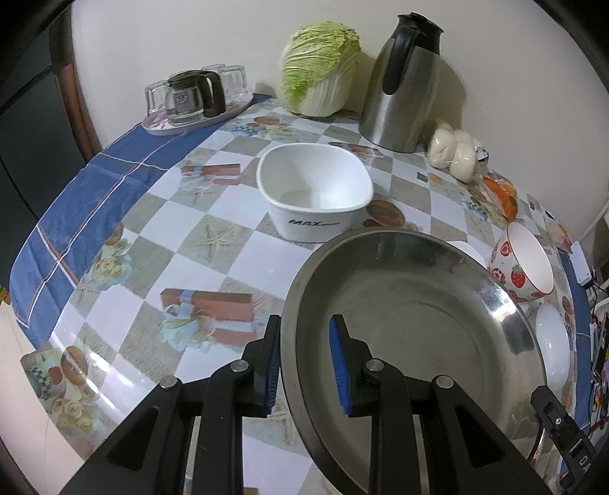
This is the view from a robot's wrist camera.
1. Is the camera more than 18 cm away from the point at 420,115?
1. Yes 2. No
1
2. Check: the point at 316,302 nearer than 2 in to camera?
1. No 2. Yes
1
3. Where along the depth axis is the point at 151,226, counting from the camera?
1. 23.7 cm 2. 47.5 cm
1
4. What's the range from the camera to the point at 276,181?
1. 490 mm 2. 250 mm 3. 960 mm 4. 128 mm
2
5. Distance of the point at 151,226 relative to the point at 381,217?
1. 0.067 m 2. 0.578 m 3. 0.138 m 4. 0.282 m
4
